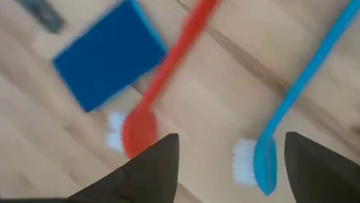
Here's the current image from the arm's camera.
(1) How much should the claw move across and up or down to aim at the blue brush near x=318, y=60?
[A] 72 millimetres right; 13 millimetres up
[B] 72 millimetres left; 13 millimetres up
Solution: A
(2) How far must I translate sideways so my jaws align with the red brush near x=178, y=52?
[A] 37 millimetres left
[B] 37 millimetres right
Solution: A
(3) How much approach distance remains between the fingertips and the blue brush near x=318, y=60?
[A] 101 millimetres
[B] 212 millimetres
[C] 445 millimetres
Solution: A
